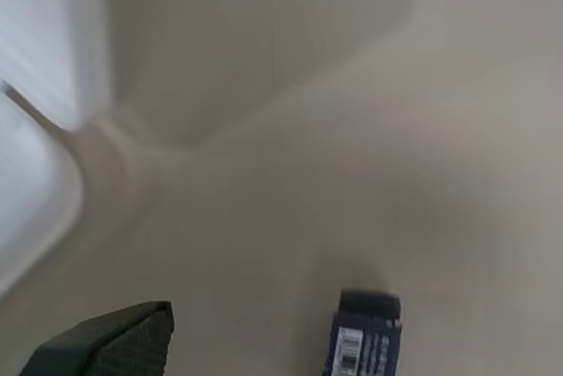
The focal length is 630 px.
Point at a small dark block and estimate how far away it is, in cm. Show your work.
Location: (362, 362)
Edges: (327, 357), (395, 369)
Apparent span = √((395 − 327)² + (369 − 357)²) = 69 px
Actual span ≈ 1.5 cm
Distance = focal length × actual span ÷ apparent span = 630 × 1.5 ÷ 69 = 13.7 cm
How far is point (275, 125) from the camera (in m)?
0.16
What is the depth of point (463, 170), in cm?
15.7
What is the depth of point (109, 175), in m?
0.16
